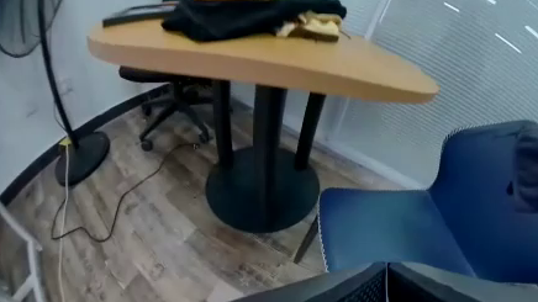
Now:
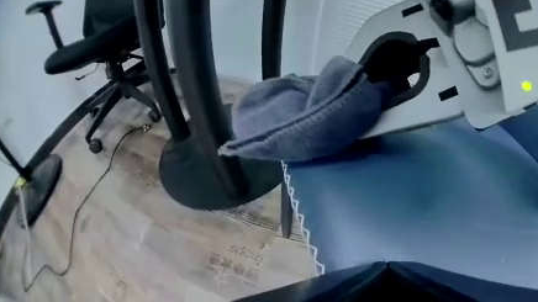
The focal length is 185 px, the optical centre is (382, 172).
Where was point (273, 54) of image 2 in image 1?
[311, 126]
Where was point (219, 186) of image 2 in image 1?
[253, 215]
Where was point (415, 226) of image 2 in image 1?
hidden
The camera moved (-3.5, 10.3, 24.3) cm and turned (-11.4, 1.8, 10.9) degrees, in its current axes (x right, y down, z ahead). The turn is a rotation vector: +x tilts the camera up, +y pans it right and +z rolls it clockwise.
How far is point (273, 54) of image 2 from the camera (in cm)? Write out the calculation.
Match in image 1: (311, 126)
Lens distortion: too large to triangulate
Depth by eye ≈ 52.9 cm
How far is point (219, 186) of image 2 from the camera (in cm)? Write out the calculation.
Match in image 1: (253, 215)
Lens distortion: too large to triangulate
Depth by eye ≈ 47.1 cm
